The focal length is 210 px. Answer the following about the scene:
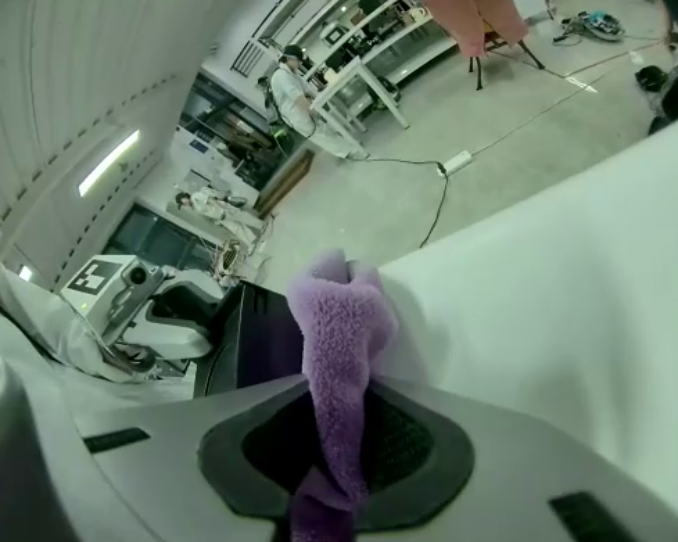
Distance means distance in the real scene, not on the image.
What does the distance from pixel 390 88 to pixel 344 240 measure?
221.4cm

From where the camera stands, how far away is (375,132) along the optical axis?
2242mm

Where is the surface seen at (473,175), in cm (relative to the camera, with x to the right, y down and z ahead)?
(77.9, -55.8, 103.1)

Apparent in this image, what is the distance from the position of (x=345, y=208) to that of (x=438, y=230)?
1.030m

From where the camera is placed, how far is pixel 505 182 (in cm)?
87.2

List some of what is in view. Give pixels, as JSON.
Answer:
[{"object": "fuzzy purple cloth", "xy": [340, 334]}]

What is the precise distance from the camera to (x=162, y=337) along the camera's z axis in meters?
0.141

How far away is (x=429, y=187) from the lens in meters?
1.255

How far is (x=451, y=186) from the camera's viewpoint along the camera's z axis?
112.5 centimetres

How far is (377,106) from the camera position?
7.692 ft

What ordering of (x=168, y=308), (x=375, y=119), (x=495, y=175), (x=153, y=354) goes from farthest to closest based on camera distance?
(x=375, y=119) > (x=495, y=175) > (x=168, y=308) > (x=153, y=354)

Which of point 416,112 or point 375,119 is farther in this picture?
point 375,119

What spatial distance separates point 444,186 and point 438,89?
5.065 feet

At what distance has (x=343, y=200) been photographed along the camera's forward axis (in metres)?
2.025

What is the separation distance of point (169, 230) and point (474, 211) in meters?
5.095

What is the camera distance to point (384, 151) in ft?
6.149

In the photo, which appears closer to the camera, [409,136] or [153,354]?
[153,354]

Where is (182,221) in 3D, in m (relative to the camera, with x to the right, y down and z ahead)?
(-3.164, -1.009, 3.624)
